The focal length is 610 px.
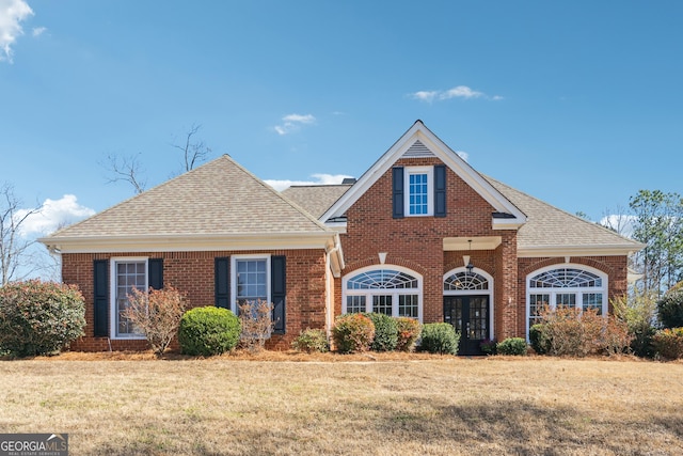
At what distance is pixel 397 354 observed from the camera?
15.4 metres

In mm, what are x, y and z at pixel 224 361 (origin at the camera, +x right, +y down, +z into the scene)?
(-2583, 2949, 13383)

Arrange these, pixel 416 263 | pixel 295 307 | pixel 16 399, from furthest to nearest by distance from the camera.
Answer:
pixel 416 263 > pixel 295 307 > pixel 16 399

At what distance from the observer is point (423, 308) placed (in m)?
18.9

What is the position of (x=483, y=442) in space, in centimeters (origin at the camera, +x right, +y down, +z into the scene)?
(173, 261, 737)

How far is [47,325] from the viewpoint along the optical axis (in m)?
14.4

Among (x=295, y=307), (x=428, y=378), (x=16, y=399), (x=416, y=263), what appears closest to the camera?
(x=16, y=399)

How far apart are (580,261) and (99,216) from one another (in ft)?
49.8

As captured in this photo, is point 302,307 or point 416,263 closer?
point 302,307

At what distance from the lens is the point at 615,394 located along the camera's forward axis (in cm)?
1011

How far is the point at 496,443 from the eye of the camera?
7.34 m

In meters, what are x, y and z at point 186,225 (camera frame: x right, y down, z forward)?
(-4.09, -0.06, 15.95)

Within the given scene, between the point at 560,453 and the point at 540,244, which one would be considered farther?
the point at 540,244

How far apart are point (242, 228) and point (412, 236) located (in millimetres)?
5753

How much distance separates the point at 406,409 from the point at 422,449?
5.53 ft

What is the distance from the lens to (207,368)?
12258 mm

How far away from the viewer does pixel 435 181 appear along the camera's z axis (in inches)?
738

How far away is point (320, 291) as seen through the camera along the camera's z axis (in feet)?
50.8

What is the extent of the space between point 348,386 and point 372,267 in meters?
9.03

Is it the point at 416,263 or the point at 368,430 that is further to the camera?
the point at 416,263

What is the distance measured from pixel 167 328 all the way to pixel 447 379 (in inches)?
285

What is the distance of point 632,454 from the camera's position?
7090mm

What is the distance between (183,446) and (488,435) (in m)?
3.74
